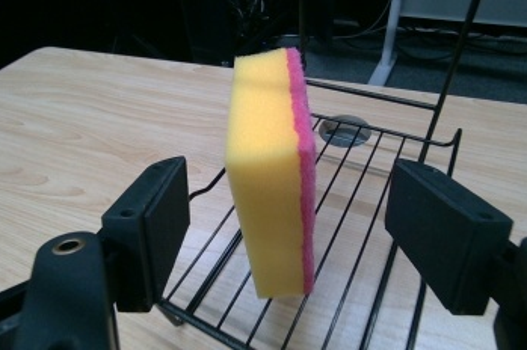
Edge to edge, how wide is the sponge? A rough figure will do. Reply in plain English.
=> A gripper closing on the sponge needs an opening of about 0.03 m.
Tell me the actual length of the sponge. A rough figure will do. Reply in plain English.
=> Taking its longest dimension, the sponge measures about 0.12 m.
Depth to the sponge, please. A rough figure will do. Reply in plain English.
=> The sponge has a depth from the camera of 0.11 m.
